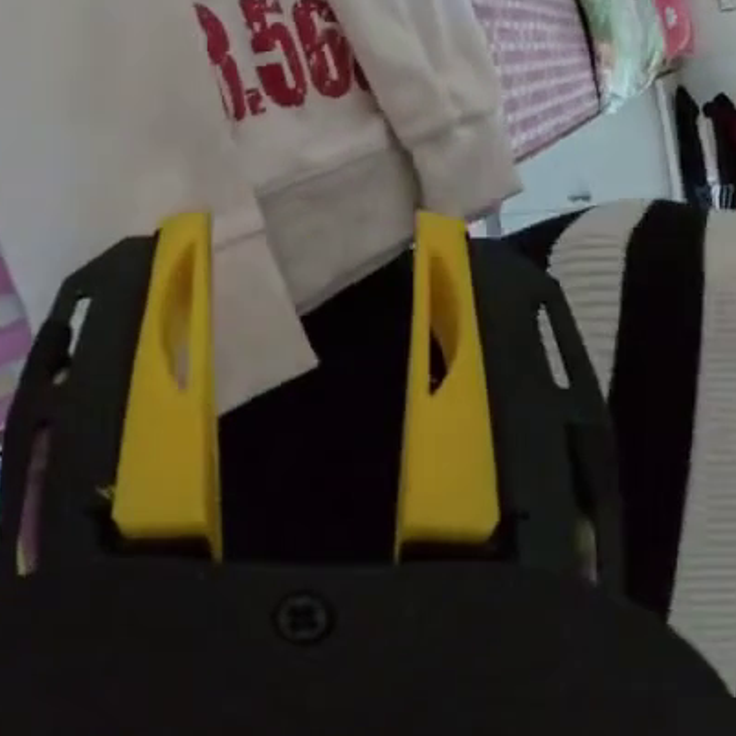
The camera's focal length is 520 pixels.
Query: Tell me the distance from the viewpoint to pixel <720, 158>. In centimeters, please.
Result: 121.4
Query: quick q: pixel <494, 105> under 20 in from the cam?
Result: yep
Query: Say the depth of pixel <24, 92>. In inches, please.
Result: 4.9
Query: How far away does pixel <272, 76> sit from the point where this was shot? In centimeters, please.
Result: 20.1
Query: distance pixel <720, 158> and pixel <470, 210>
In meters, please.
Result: 1.408
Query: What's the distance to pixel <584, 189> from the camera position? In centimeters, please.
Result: 146.0
